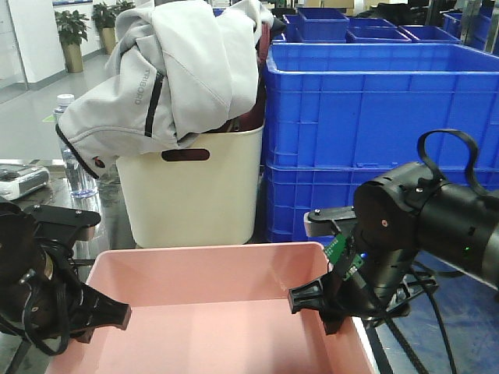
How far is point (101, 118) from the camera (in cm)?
50.6
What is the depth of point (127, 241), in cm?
74.6
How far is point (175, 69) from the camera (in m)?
0.481
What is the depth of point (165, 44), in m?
0.483
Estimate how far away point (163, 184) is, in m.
0.636
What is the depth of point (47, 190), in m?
0.928
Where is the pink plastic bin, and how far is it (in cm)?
(194, 308), 58.4 cm
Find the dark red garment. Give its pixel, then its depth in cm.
(253, 121), 63.8 cm
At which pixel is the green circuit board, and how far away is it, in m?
(337, 246), 0.378 m
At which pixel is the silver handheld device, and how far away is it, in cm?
(16, 180), 84.9 cm
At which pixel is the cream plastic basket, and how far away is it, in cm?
(202, 192), 65.0 cm
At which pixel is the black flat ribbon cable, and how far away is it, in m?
(470, 164), 0.642 m
